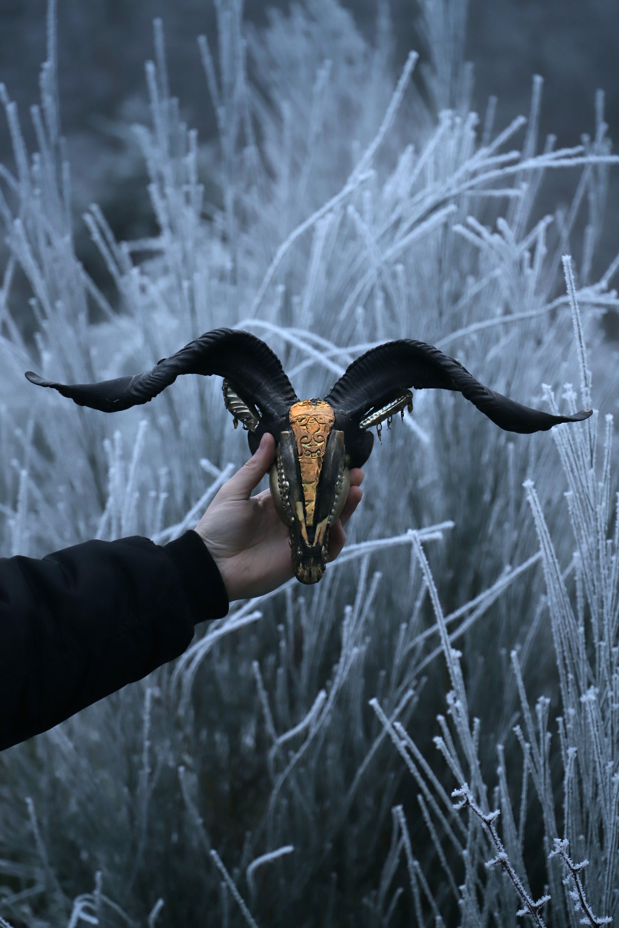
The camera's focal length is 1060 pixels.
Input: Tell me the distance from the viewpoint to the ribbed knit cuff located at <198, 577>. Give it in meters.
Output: 0.947 m.
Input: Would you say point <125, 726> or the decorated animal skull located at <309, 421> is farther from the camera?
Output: Point <125, 726>.
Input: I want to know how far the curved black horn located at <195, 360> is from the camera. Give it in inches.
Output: 33.8 in.
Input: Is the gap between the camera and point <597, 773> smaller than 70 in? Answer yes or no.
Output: Yes.
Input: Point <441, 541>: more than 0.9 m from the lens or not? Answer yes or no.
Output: Yes.
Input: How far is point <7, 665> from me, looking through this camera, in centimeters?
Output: 85.8 cm.
